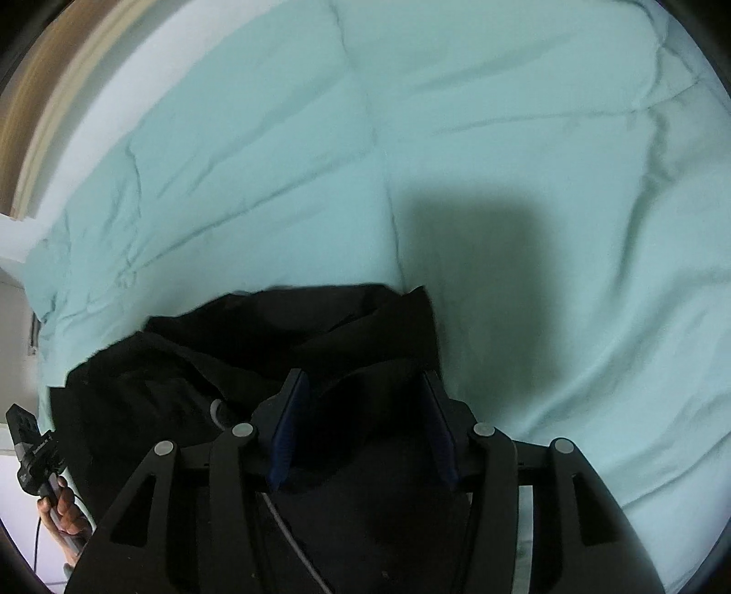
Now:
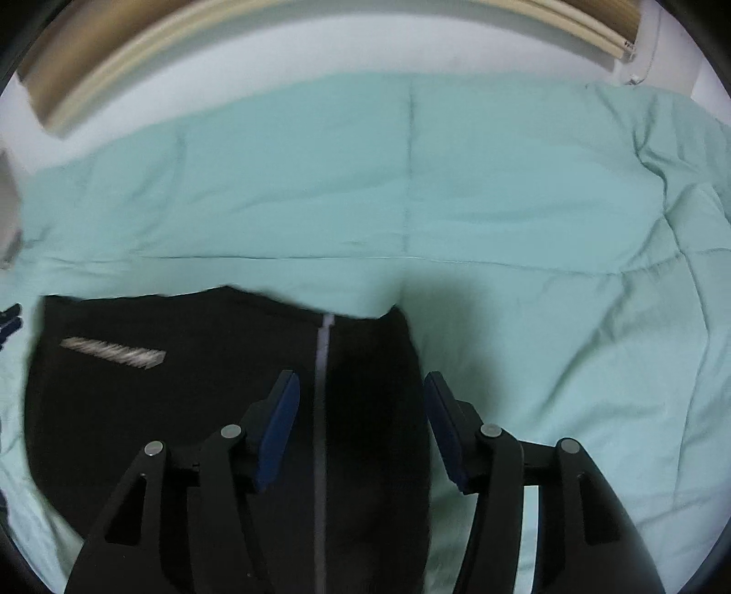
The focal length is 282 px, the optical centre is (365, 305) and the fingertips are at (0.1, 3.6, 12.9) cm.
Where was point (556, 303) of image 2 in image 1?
[587, 150]
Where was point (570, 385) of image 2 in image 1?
[641, 248]
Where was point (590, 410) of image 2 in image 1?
[671, 279]
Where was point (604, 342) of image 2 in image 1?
[661, 187]
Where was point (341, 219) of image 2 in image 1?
[297, 141]
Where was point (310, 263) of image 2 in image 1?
[280, 199]
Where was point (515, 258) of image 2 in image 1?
[515, 110]
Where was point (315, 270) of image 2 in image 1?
[288, 204]
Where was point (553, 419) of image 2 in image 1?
[633, 298]
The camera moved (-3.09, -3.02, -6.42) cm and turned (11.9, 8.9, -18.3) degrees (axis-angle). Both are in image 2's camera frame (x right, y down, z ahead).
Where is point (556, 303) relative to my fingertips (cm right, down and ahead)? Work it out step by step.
In image 1: (587, 150)
Lens distortion: too large to triangulate
Estimated depth: about 25.3 cm
Right of the camera: about 20.7 cm
Down from the camera: about -0.3 cm
Offset = (right, down, depth) - fingertips = (20.7, -0.3, 25.3) - (0.1, 3.6, 12.9) = (20.6, -3.9, 12.4) cm
Between the fingers? no
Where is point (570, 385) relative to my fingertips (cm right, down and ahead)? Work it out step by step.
In image 1: (641, 248)
Lens distortion: too large to triangulate
Estimated depth: about 21.6 cm
Right of the camera: about 20.4 cm
Down from the camera: about 7.9 cm
Offset = (right, down, depth) - fingertips = (20.4, 7.9, 21.6) - (0.1, 3.6, 12.9) = (20.3, 4.3, 8.7) cm
Between the fingers? no
